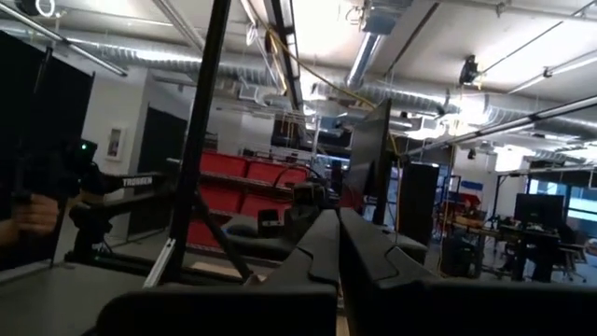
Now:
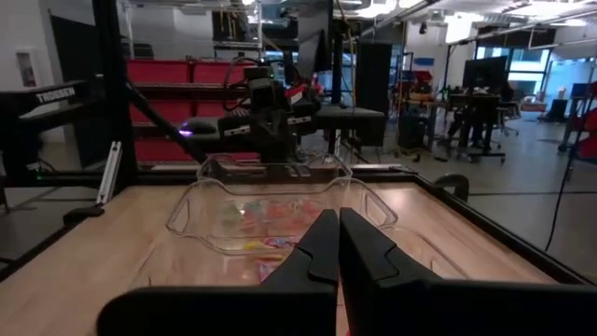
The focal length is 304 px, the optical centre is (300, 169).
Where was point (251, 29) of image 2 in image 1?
[307, 133]
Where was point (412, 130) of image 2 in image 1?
[457, 256]
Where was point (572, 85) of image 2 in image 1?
out of view
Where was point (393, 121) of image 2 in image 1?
[436, 241]
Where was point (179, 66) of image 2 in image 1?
[238, 162]
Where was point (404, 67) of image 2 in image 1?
[450, 188]
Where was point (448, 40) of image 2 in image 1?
[498, 169]
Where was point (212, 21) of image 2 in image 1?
[274, 123]
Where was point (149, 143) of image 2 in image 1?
[193, 225]
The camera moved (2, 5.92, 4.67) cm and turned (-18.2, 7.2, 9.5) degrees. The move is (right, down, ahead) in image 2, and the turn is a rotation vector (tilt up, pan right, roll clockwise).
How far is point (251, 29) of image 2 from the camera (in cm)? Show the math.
In image 1: (307, 133)
Lens distortion: small
Without the rotation = (307, 133) rotated by (18.2, -7.2, -9.5) degrees = (252, 30)
Shift in x = 252 - 251 = 1 px, too small to triangulate
Estimated depth ~ 473.4 cm
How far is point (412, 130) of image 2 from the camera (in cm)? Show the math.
In image 1: (457, 256)
Lens distortion: small
Without the rotation = (457, 256) rotated by (18.2, -7.2, -9.5) degrees = (411, 134)
Shift in y = 134 - 130 = 4 px, too small to triangulate
Estimated depth ~ 488.5 cm
